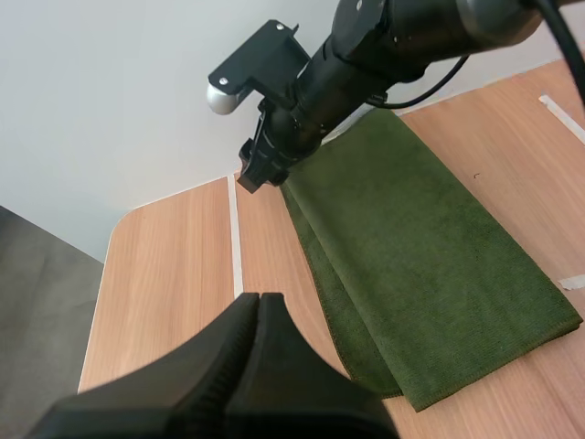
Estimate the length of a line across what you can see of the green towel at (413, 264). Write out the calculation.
Actual size ≈ 21.6 cm
Endpoints: (329, 327), (486, 210)
Size in the image = √((486 − 329)² + (327 − 210)²) = 196 px
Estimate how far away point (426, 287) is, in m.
0.368
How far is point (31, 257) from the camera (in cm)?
174.0
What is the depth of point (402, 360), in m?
0.338
